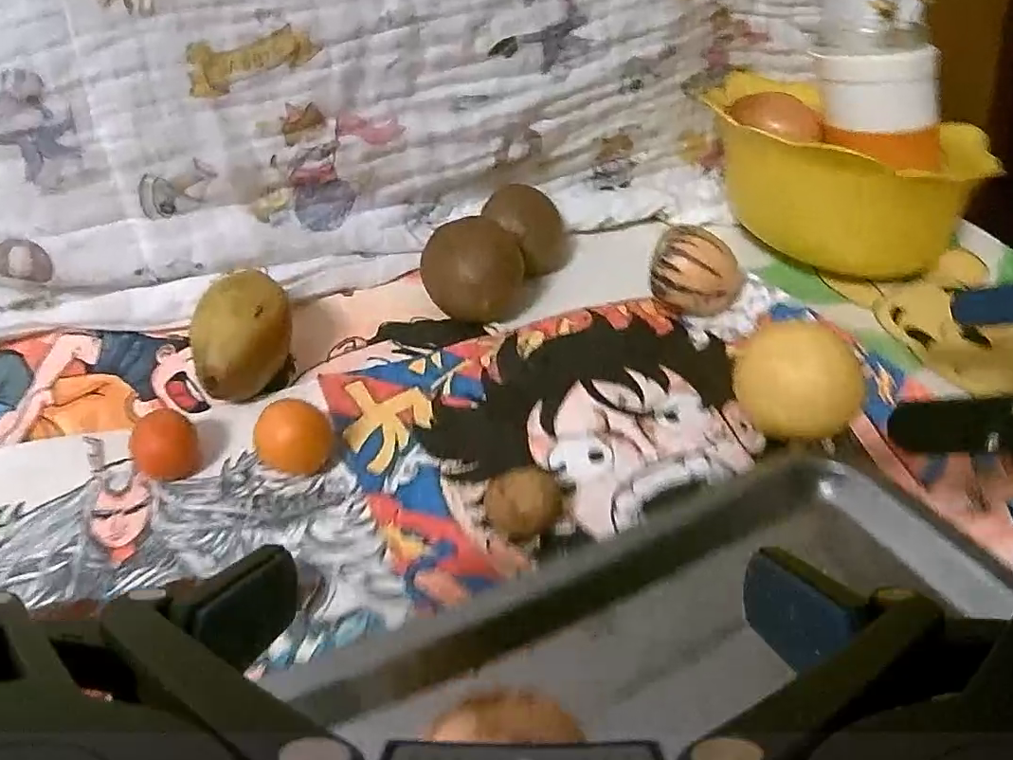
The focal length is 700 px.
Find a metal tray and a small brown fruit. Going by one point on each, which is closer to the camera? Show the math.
Metal tray: at (633, 628), depth ≈ 23.7 cm
Small brown fruit: at (516, 205), depth ≈ 42.7 cm
Compare the depths: 23.7 < 42.7
Closer: metal tray
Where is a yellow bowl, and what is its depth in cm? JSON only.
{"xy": [833, 209], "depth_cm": 39.3}
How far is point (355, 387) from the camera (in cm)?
34.6
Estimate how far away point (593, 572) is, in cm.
24.5
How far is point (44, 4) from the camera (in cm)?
25.3
